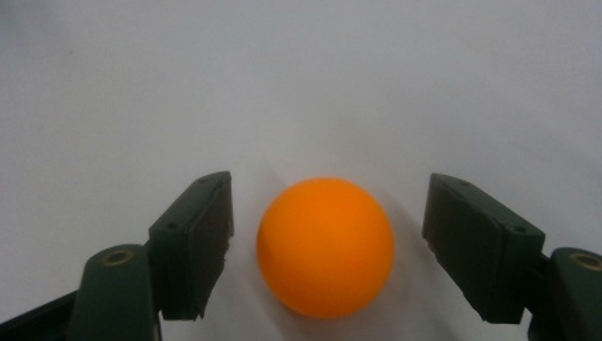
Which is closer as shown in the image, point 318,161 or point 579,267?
point 579,267

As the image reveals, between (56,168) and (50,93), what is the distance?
0.156ft

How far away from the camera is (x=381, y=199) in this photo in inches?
4.84

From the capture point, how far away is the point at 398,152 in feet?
0.434

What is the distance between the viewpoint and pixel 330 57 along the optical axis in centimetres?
15.9

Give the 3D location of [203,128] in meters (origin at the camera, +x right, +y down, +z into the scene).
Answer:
(-0.044, -0.019, 0.142)

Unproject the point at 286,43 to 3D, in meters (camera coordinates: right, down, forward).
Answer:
(-0.008, -0.068, 0.165)

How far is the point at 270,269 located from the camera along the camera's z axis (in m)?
0.087

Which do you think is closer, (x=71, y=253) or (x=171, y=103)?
(x=71, y=253)

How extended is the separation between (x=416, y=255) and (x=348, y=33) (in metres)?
0.119

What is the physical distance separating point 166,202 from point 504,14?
197 millimetres

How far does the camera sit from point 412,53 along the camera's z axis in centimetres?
15.8

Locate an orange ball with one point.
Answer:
[325,247]

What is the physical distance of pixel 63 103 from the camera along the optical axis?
15.3 centimetres

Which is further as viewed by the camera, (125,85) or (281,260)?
(125,85)

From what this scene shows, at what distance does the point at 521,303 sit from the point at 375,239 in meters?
0.035

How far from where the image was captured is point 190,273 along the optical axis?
6.5 centimetres

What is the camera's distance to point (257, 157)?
134 mm
